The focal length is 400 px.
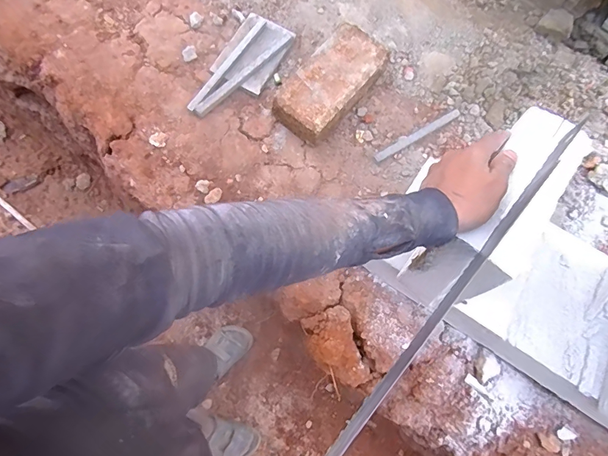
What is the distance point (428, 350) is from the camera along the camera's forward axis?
2.030 feet

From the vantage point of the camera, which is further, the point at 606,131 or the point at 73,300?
the point at 606,131

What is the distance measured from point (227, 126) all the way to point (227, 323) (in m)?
0.781

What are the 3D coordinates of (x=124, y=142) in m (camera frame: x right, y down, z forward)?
(-0.308, -0.147, 0.689)

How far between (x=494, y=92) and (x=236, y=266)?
0.658 meters

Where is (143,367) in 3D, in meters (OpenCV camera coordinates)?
(-0.232, 0.203, 0.583)

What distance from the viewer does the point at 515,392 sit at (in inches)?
24.59

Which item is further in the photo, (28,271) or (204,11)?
(204,11)

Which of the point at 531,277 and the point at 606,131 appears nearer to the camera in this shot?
the point at 531,277

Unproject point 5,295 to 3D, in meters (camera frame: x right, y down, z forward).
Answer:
(-0.131, 0.030, 0.177)

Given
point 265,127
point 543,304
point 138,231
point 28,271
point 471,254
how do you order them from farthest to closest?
point 265,127, point 543,304, point 471,254, point 138,231, point 28,271

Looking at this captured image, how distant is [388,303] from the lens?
0.635 meters

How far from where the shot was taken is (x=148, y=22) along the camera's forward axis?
30.12 inches

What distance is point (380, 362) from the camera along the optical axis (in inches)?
24.60

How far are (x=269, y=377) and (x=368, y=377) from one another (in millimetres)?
707

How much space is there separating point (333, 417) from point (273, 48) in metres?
1.055

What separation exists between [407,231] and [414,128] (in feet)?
1.476

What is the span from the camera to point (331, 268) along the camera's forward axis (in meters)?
0.340

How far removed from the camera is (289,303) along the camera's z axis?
0.650m

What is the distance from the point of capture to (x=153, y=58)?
0.735 meters

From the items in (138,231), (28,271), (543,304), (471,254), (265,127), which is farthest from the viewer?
(265,127)

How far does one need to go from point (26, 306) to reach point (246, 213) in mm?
149

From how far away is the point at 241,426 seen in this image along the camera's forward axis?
1231 mm
